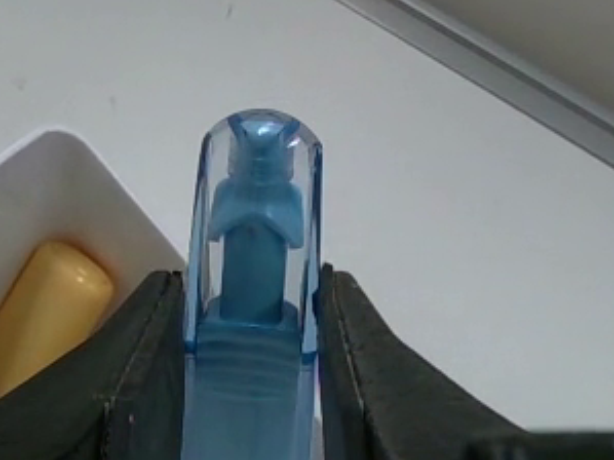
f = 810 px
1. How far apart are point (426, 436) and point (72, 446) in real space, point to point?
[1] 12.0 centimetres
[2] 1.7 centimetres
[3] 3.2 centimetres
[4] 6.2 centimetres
[3]
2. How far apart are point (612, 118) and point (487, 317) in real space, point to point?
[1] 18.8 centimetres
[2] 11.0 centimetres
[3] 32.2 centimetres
[1]
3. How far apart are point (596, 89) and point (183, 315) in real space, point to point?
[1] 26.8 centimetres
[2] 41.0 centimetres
[2]
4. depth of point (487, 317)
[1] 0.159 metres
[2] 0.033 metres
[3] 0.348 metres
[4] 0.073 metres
[3]
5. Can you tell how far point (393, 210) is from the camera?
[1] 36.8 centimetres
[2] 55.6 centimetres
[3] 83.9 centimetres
[1]
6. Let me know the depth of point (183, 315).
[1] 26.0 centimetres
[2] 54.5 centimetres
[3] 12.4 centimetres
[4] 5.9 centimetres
[3]
